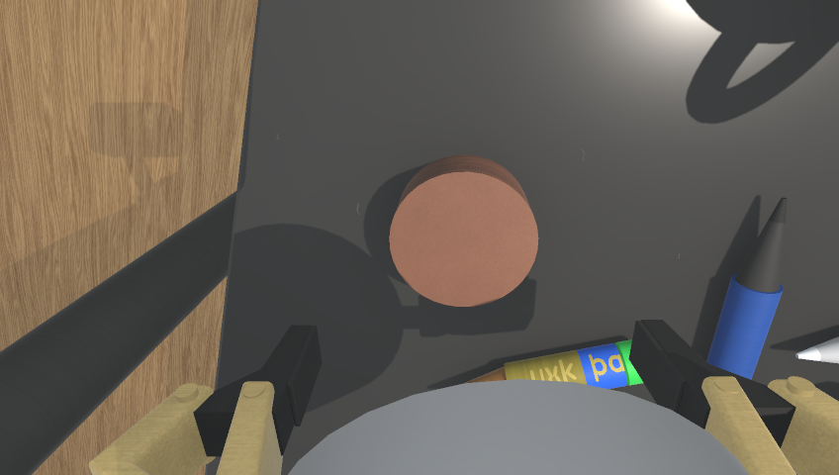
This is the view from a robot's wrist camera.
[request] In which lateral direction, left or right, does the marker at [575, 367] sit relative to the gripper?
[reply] Horizontally, the marker at [575, 367] is offset from the gripper to the right.
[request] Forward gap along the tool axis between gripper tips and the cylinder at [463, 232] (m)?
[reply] The gripper's remaining advance to be level with the cylinder at [463, 232] is 0.037 metres.
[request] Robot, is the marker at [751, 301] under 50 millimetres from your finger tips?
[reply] nope
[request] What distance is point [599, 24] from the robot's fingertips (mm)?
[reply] Point [599, 24] sits 109 millimetres from the gripper's fingertips.
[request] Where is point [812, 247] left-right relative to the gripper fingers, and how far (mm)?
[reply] The left/right displacement of point [812, 247] relative to the tool tip is 131 millimetres to the right.
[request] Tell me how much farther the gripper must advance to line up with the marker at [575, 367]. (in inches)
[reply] The approach-axis offset between the TCP and the marker at [575, 367] is 1.7 inches.
